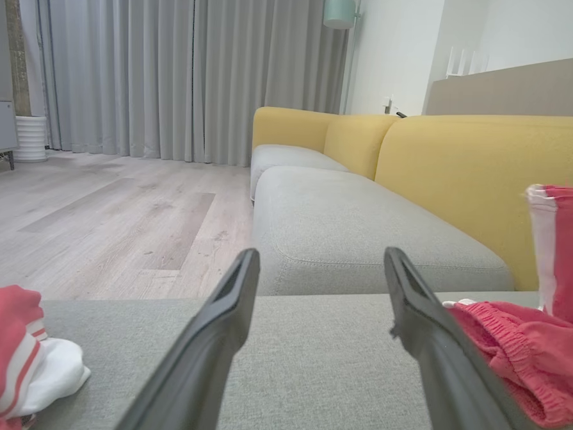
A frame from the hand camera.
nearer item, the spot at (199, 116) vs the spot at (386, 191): spot at (386, 191)
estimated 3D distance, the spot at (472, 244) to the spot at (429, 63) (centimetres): 145
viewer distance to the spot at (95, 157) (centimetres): 321
